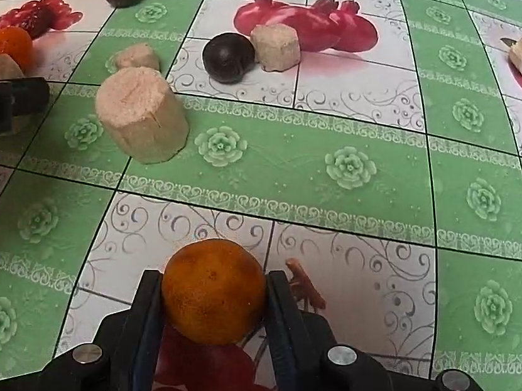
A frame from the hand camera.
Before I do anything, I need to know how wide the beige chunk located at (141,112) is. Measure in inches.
1.2

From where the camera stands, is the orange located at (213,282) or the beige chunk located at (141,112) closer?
orange

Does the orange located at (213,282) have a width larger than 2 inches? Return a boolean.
false

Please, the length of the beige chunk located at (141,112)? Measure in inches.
1.8

